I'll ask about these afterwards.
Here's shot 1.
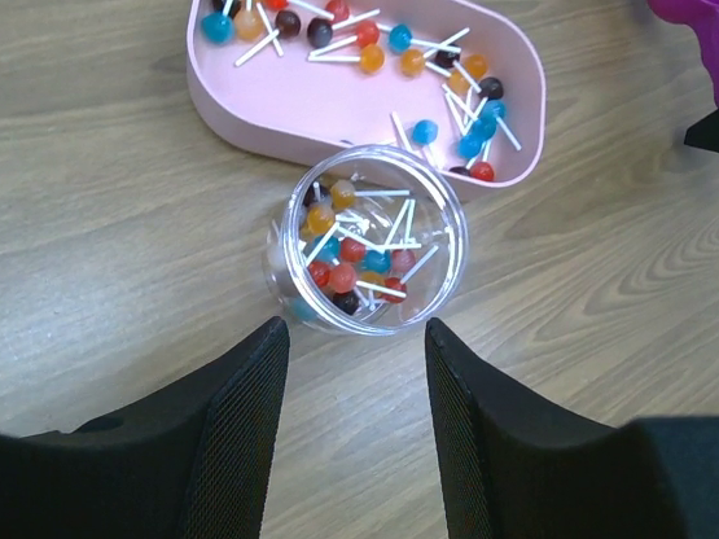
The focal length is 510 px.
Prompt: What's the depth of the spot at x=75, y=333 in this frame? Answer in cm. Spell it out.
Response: Twenty-three centimetres

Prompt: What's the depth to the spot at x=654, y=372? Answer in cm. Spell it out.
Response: Thirty-five centimetres

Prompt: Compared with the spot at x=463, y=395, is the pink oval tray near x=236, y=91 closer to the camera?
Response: No

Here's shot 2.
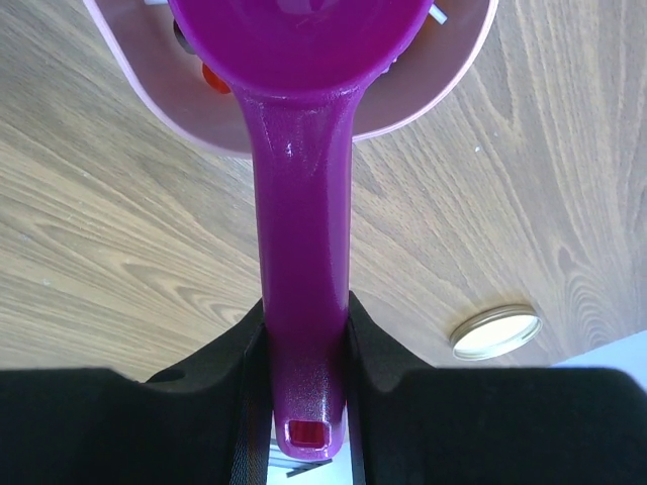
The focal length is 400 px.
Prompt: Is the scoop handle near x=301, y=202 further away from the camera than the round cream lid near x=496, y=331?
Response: No

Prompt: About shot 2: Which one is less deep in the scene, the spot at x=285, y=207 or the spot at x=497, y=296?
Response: The spot at x=285, y=207

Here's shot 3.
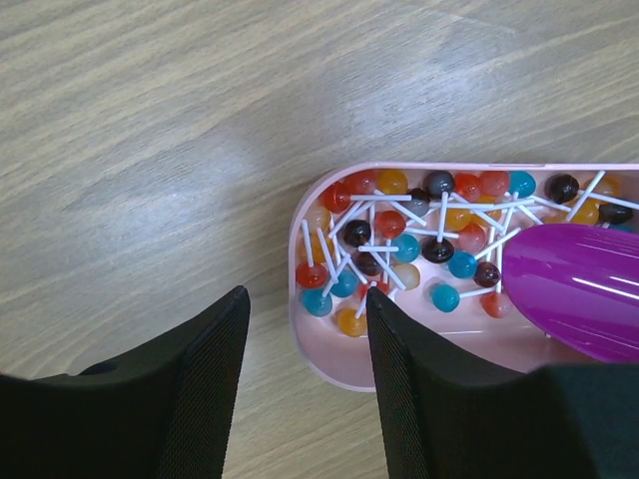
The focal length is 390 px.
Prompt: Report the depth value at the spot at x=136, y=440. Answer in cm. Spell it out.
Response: Six centimetres

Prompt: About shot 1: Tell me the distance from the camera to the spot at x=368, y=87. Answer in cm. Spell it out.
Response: Twenty-nine centimetres

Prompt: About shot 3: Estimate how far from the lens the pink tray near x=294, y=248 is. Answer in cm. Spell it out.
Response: Seventeen centimetres

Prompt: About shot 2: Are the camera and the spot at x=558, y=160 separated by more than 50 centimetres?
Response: No

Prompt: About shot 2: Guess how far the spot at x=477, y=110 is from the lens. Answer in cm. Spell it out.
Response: Nineteen centimetres

